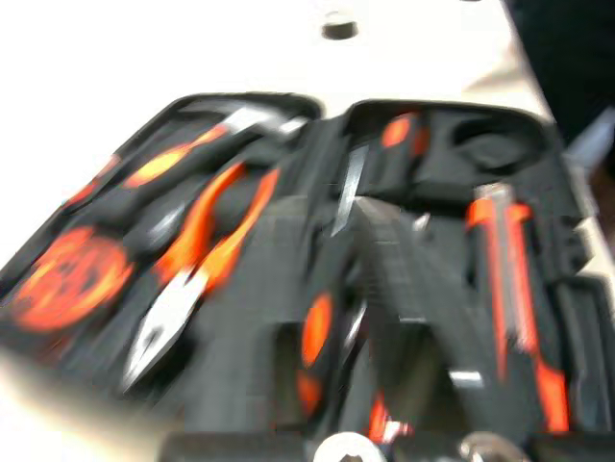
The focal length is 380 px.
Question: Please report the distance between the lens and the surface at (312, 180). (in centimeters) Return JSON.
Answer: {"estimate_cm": 21.9}

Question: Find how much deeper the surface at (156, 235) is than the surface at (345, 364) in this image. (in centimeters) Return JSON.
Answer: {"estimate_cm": 5.2}

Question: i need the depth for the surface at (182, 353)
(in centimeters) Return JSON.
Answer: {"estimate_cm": 17.5}

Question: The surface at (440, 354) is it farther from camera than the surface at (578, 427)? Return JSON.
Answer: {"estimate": false}

